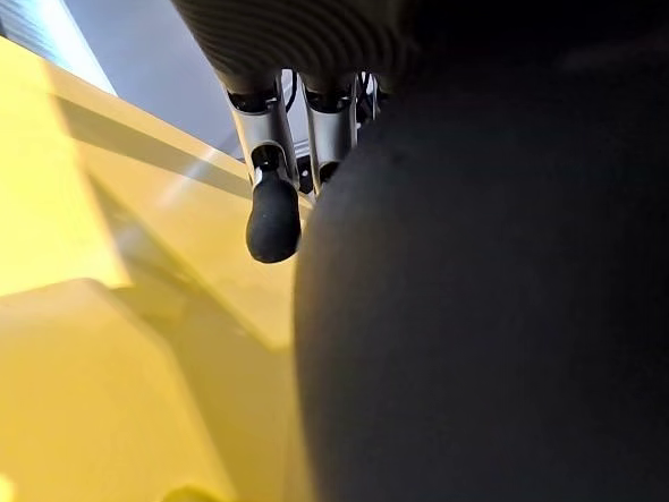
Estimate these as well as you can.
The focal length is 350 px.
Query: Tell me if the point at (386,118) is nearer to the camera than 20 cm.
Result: Yes.
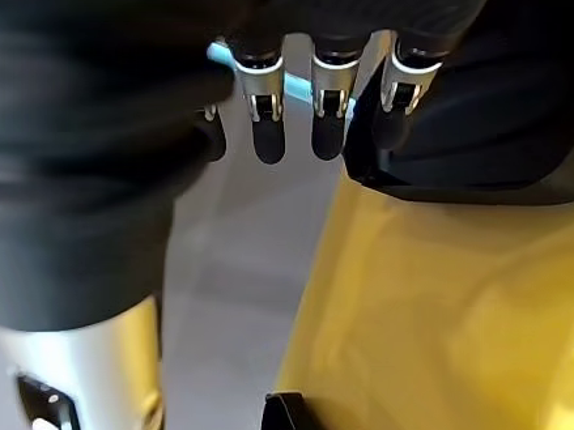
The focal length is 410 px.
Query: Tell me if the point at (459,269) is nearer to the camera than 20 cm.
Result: No.
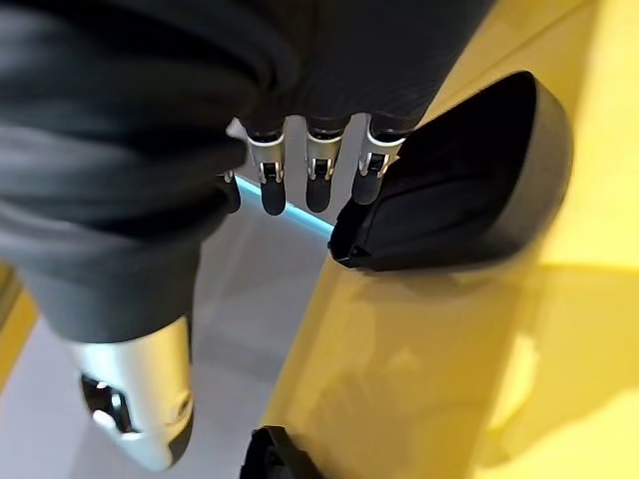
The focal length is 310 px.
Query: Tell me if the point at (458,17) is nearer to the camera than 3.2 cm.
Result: No.
